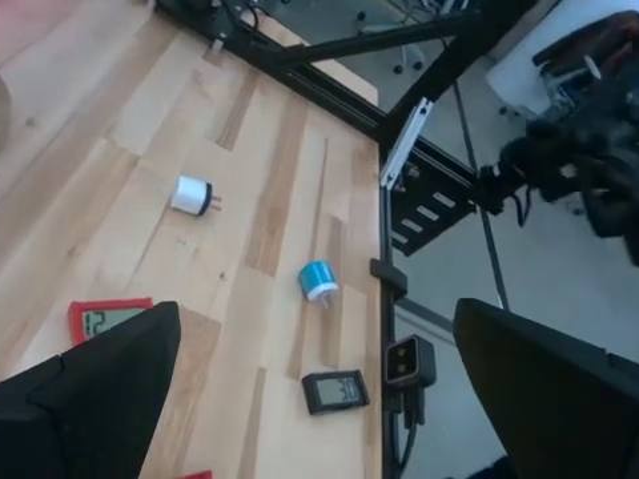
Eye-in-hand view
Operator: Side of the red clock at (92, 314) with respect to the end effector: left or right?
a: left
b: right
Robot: a
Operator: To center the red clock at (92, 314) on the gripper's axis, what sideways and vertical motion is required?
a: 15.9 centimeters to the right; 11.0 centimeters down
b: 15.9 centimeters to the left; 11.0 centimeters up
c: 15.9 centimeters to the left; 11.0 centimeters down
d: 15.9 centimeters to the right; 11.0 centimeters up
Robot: c
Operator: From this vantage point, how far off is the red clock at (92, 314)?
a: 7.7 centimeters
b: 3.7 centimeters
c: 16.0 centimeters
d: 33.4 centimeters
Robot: d
